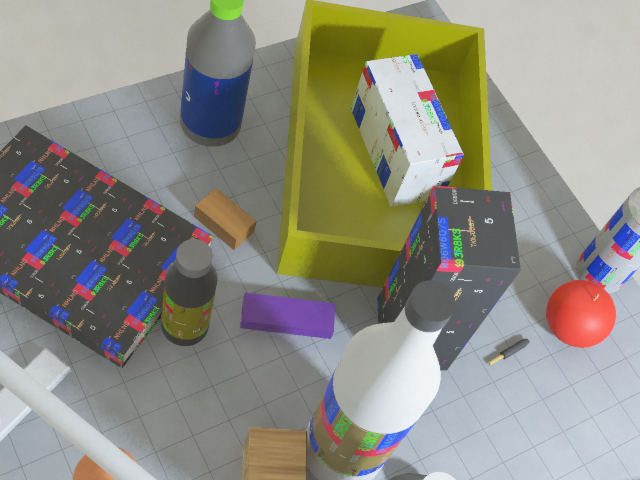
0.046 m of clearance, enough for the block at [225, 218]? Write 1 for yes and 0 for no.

1

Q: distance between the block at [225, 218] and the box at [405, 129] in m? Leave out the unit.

0.201

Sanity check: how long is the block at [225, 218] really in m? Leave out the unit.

0.059

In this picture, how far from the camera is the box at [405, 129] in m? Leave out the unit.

0.990

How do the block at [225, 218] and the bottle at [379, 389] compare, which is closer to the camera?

bottle

